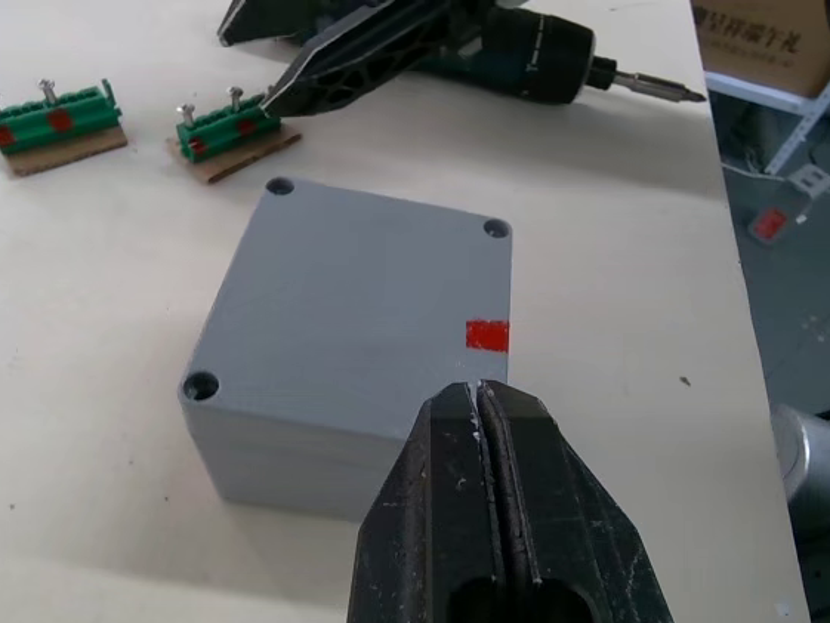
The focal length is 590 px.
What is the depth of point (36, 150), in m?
0.23
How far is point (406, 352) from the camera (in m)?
0.14
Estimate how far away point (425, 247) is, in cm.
15.8
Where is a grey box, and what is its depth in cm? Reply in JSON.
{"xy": [357, 296], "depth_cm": 14.5}
